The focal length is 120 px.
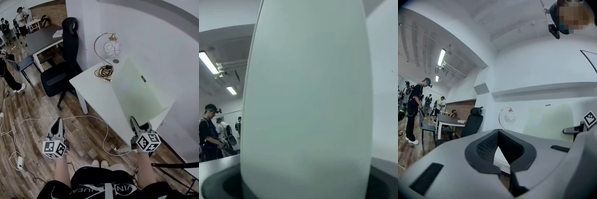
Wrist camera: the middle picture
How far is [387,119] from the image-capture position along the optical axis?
0.512 metres

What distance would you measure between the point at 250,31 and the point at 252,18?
0.528 ft

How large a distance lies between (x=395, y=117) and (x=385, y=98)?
10.1 cm

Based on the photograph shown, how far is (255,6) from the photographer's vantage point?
51.01 inches

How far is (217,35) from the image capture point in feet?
4.050

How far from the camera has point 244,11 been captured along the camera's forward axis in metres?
1.242

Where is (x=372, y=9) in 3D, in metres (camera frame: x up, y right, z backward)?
(0.406, 0.329, -0.407)

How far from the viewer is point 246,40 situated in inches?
105.79

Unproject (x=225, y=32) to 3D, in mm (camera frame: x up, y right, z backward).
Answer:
(788, -895, -1233)

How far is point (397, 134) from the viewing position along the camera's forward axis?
1.527 feet

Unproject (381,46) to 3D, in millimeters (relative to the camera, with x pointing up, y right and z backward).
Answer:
(235, 367, -441)

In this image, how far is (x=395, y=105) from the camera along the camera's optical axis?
0.456 metres

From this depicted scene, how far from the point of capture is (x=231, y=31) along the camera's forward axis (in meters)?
1.247

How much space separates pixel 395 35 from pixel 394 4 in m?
0.130

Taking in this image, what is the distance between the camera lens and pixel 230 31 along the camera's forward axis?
1.243m

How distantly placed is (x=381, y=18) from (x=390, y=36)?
3.67 inches

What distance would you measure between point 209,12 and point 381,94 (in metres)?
1.933
